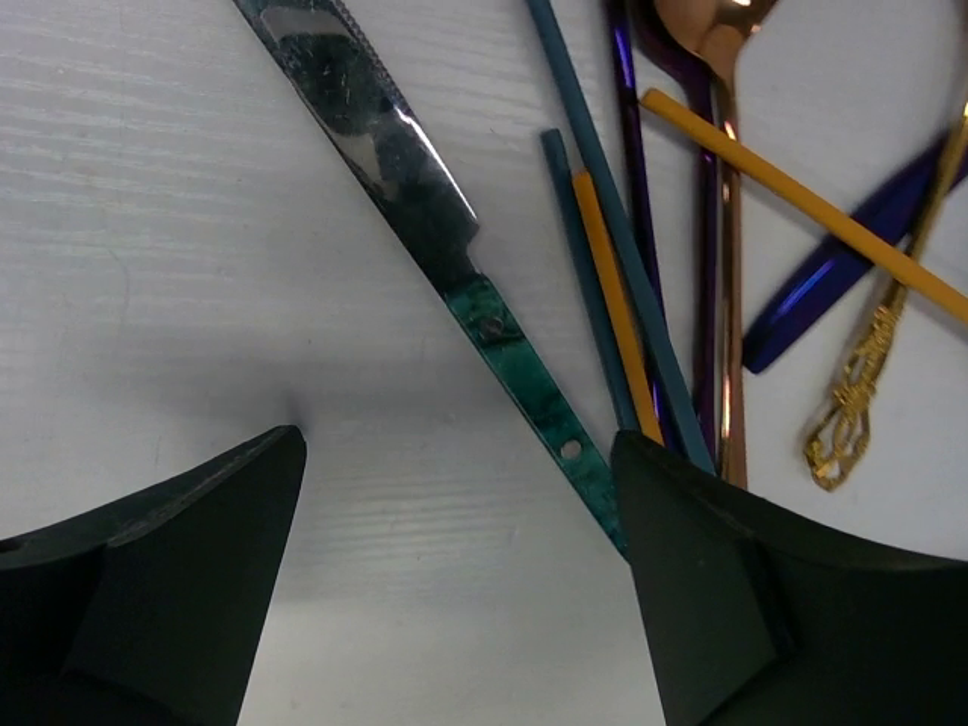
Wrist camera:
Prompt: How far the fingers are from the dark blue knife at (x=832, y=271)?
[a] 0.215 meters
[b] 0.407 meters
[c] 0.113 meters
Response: [c] 0.113 meters

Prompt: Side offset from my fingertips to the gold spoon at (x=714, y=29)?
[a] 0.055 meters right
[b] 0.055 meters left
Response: [a] 0.055 meters right

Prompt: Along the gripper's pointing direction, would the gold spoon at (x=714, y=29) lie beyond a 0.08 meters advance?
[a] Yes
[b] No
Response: [b] No

